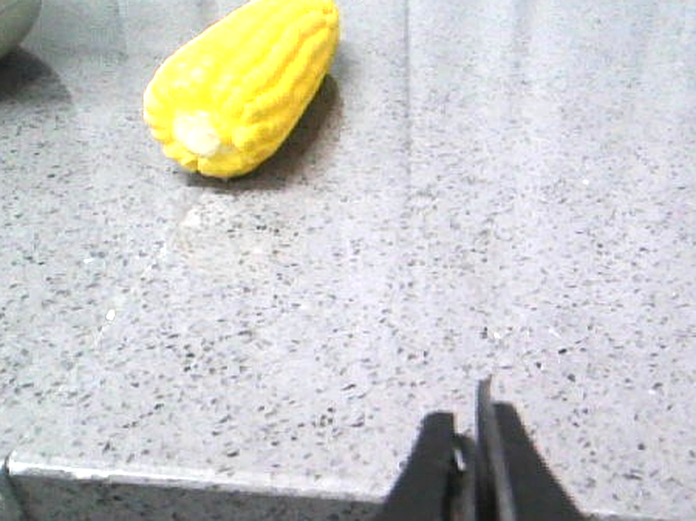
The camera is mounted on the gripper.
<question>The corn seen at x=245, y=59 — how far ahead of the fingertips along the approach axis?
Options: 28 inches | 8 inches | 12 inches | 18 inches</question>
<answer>8 inches</answer>
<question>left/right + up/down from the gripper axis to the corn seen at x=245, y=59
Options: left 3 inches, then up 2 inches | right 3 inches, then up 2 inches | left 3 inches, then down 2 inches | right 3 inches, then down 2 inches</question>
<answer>left 3 inches, then up 2 inches</answer>
